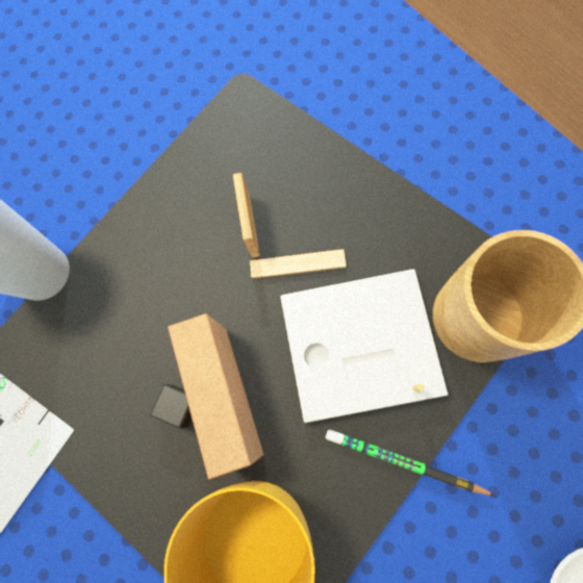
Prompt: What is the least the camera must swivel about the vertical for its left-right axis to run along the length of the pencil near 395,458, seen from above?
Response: 19 deg

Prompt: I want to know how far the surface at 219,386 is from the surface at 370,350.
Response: 0.129 metres

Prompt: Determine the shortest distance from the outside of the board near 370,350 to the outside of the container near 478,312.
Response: 0.007 metres

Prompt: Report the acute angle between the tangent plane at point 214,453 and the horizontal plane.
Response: 0 deg

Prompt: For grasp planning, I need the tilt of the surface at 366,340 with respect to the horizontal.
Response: 0 deg

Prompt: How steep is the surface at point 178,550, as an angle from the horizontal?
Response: 86 deg

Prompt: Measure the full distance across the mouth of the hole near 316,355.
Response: 0.021 metres

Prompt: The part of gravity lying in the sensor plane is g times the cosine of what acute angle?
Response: 76 deg

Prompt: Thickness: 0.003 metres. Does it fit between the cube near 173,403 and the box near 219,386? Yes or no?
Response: Yes

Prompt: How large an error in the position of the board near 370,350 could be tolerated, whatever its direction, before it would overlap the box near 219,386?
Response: 0.040 metres

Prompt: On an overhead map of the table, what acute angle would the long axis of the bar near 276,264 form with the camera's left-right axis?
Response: 6 deg

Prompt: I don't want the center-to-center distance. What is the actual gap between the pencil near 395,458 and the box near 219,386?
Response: 0.053 metres

